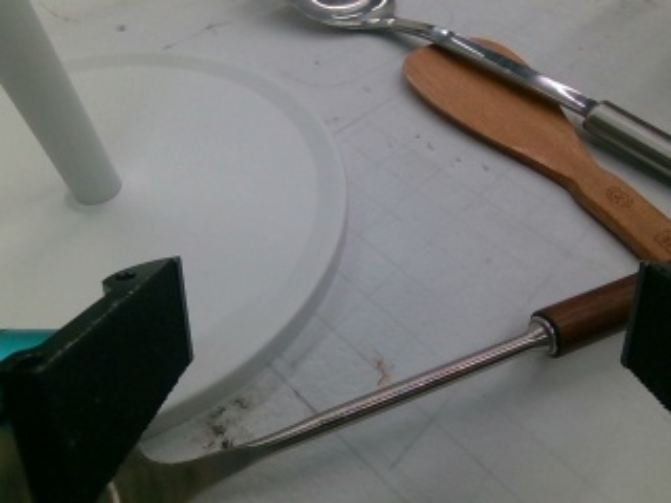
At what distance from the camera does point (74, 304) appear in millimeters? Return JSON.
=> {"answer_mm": 163}
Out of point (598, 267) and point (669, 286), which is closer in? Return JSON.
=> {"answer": "point (669, 286)"}
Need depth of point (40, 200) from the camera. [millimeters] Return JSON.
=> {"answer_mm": 192}
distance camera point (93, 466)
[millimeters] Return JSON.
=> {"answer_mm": 65}
